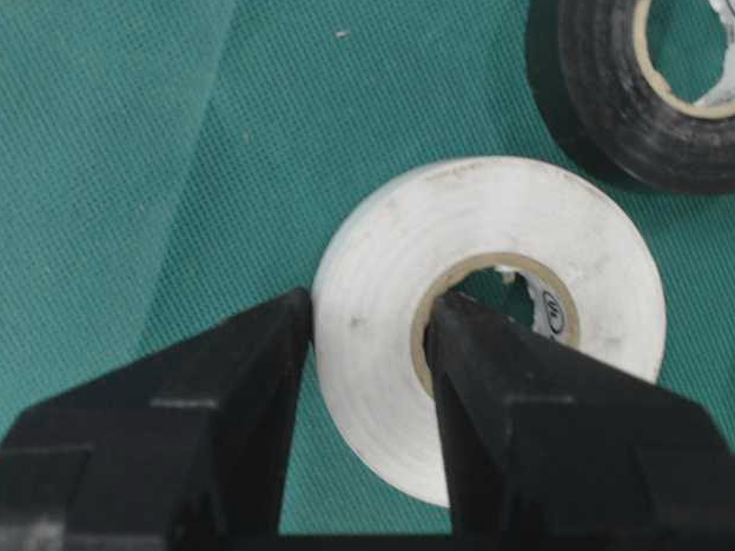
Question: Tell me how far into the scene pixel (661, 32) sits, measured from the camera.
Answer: 18.1 cm or so.

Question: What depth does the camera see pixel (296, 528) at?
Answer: 17.6 cm.

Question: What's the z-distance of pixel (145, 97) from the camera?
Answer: I'd estimate 16.3 cm.

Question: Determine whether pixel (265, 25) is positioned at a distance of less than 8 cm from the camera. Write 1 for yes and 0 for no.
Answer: 0

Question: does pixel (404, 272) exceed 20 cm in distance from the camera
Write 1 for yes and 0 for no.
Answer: 0

